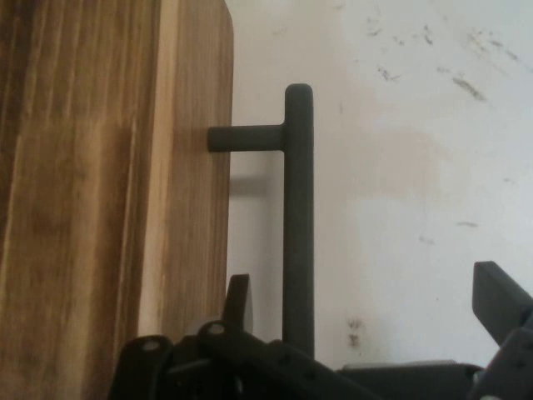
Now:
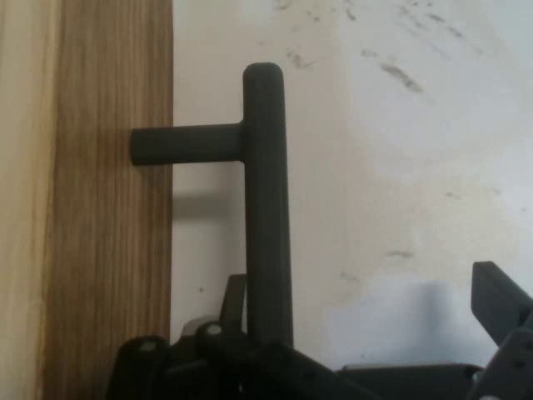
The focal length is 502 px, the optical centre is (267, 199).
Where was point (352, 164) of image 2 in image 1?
[428, 155]
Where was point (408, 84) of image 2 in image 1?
[474, 94]
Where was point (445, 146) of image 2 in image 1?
[503, 143]
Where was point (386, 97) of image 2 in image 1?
[456, 104]
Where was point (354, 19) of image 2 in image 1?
[431, 43]
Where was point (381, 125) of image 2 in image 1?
[451, 125]
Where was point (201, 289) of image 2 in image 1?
hidden
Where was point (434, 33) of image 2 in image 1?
[495, 55]
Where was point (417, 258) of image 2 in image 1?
[479, 228]
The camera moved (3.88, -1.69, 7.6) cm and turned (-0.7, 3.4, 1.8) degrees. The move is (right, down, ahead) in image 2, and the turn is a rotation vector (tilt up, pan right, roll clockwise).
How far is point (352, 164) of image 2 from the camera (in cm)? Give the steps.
Same point in image 1: (428, 155)
Lens distortion: small
Without the rotation = (428, 155) rotated by (0.7, -3.4, -1.8) degrees = (394, 145)
Disparity in x = 394 - 352 = 42 px
Pixels from centre = 394 - 267 = 127 px
Depth = (focal length * move right - pixels from centre * move ahead) / disparity = (502 * 3.88 - 127 * 7.6) / 42 = (1947.76 - 965.2) / 42 = 982.56 / 42 = 23.4 cm
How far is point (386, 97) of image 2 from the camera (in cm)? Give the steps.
Same point in image 1: (456, 104)
Lens distortion: small
Without the rotation = (456, 104) rotated by (0.7, -3.4, -1.8) degrees = (420, 94)
Disparity in x = 420 - 386 = 34 px
Pixels from centre = 420 - 267 = 153 px
Depth = (focal length * move right - pixels from centre * move ahead) / disparity = (502 * 3.88 - 153 * 7.6) / 34 = (1947.76 - 1162.8) / 34 = 784.96 / 34 = 23.1 cm
